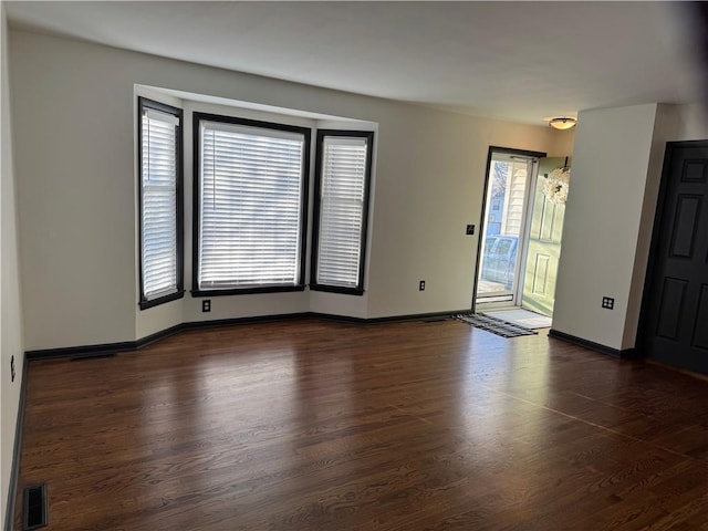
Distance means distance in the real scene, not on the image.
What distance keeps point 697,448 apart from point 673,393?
1.02 m

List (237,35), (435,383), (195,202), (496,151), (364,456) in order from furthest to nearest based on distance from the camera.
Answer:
(496,151), (195,202), (435,383), (237,35), (364,456)

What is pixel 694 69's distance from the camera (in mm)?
3287

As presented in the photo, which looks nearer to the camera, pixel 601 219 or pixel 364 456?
pixel 364 456

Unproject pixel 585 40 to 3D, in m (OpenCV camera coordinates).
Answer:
(1.33, -1.30, 2.80)

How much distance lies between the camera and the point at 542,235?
632 cm

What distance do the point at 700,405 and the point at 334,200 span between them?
3703 millimetres

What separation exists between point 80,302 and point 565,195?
528 cm

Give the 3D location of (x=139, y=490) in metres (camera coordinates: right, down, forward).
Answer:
(-0.99, 1.05, 2.26)

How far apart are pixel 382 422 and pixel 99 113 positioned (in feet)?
10.0

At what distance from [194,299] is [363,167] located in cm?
221

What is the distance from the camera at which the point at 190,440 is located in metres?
2.73

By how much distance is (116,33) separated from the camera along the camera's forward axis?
3.28 metres

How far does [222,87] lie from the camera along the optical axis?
4156 millimetres

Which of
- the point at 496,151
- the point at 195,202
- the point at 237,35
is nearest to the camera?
the point at 237,35

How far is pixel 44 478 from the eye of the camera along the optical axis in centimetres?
231

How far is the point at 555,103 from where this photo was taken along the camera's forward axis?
15.3 ft

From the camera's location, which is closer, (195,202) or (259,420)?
(259,420)

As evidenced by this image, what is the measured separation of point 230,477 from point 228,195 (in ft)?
9.80

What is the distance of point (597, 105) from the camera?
182 inches

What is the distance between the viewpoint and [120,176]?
3.81m

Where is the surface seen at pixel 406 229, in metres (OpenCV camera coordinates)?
(0.59, -0.40, 5.46)

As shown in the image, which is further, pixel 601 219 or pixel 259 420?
pixel 601 219
